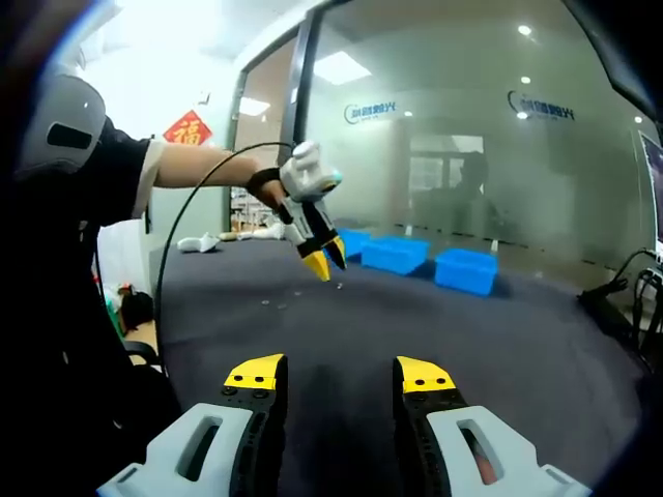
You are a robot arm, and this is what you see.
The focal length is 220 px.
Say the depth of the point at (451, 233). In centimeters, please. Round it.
62 centimeters.
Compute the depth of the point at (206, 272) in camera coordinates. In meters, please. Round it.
0.37 meters.
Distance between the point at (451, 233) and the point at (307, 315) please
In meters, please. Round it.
0.54 meters.
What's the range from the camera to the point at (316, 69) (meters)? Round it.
0.85 meters.
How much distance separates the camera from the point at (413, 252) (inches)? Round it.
17 inches.
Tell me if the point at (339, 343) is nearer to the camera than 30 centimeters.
Yes.
